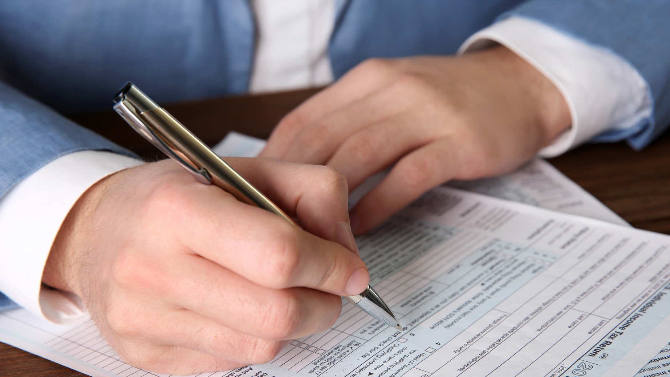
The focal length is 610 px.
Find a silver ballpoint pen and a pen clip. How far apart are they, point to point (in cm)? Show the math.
Silver ballpoint pen: at (214, 172), depth ≈ 21.0 cm
Pen clip: at (159, 140), depth ≈ 20.3 cm
Offset in the image plane ≈ 2.0 cm
Depth offset = 21.0 − 20.3 = 0.7 cm
Total distance = √(offset in the image plane² + depth offset²) = √(2.0² + 0.7²) = 2.1 cm
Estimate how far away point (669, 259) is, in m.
0.284
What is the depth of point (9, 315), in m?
0.284
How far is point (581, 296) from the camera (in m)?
0.265
